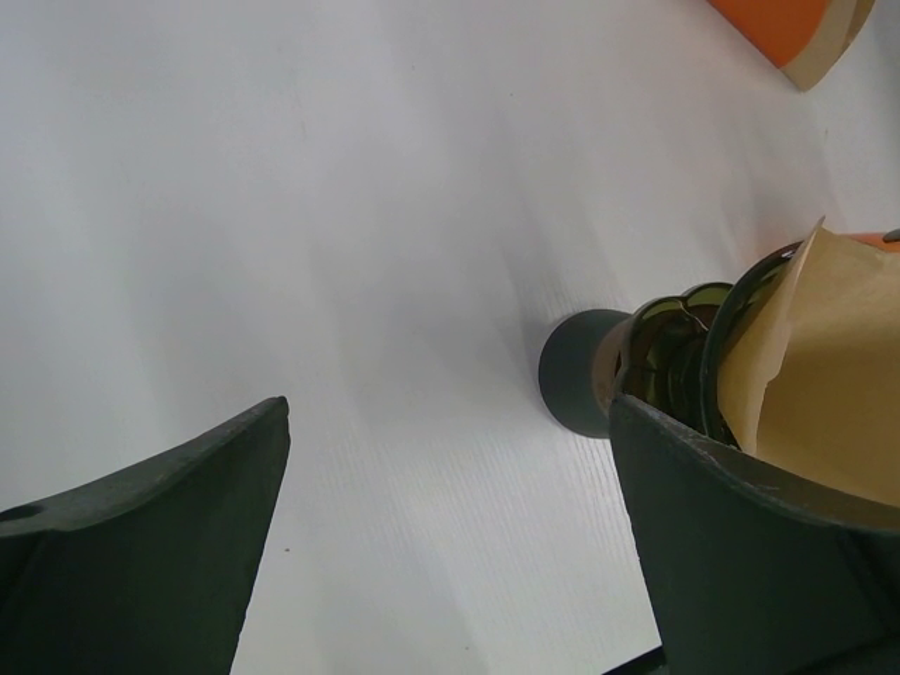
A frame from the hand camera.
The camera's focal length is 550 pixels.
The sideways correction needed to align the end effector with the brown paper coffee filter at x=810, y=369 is 13.9 cm to the right.
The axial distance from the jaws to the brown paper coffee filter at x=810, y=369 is 4.3 cm.
